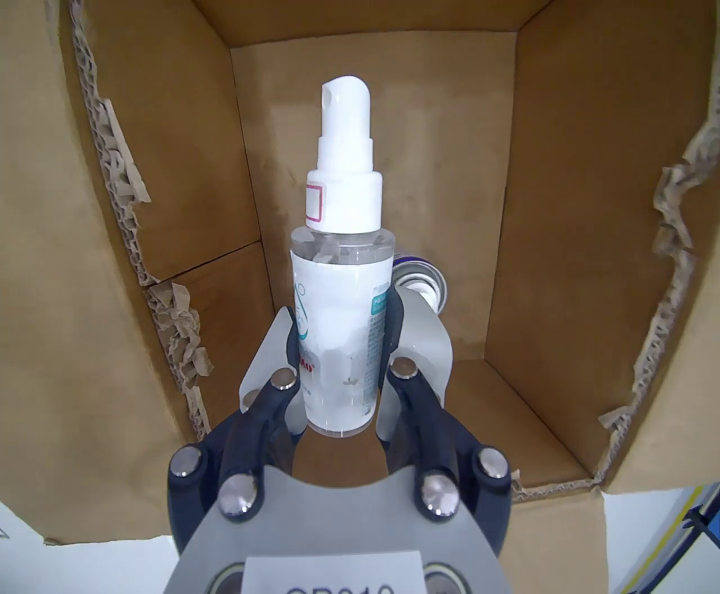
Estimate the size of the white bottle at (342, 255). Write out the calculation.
Real size: about 13.6 cm
Edge pixels: (336, 436), (348, 76)
Apparent size = sqrt((348 - 336)^2 + (436 - 76)^2) = 360 px
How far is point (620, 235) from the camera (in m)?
0.127
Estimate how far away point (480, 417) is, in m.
0.219
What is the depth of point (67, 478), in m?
0.121
